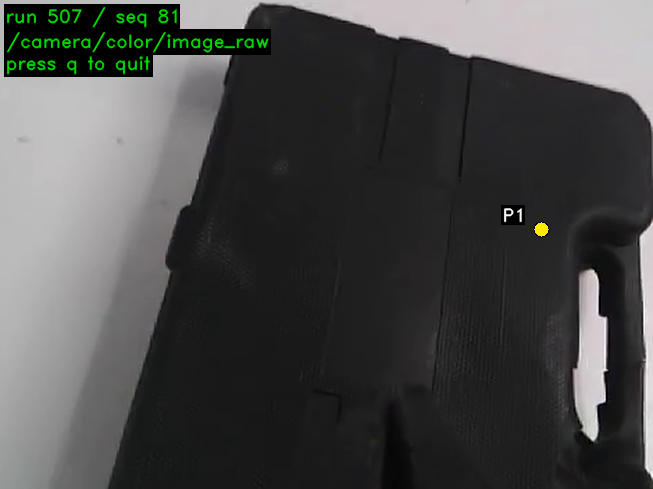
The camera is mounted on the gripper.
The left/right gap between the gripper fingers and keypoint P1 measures 7 cm to the right.
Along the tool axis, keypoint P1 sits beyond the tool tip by 20 cm.
